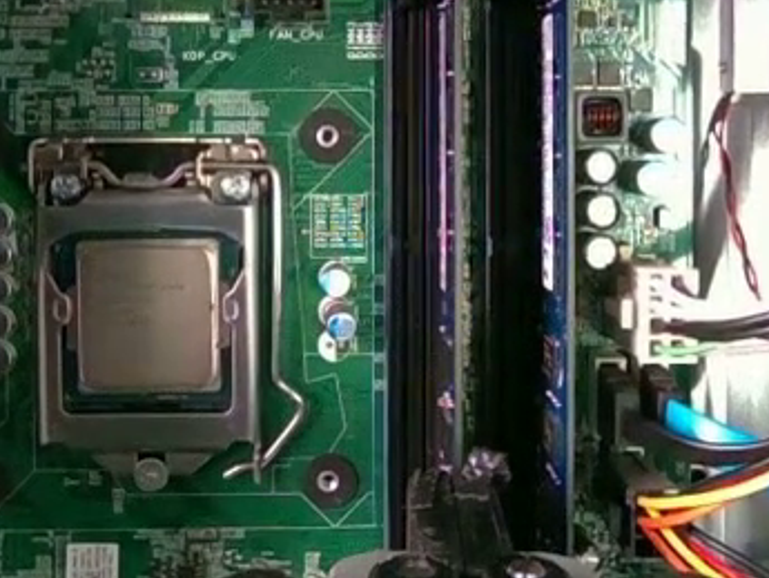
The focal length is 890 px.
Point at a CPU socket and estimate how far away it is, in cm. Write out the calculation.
Pixel: (157, 255)
Endpoints: (154, 141), (154, 458)
Size in the image = 458 - 141 = 317 px
Real size ~ 6.7 cm
Distance = focal length * real size / size in the image = 890 * 6.7 / 317 = 18.8 cm
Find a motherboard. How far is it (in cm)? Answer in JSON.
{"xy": [36, 371], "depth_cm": 18.9}
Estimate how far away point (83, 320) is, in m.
0.184
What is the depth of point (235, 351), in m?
0.186
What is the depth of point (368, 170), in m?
0.193
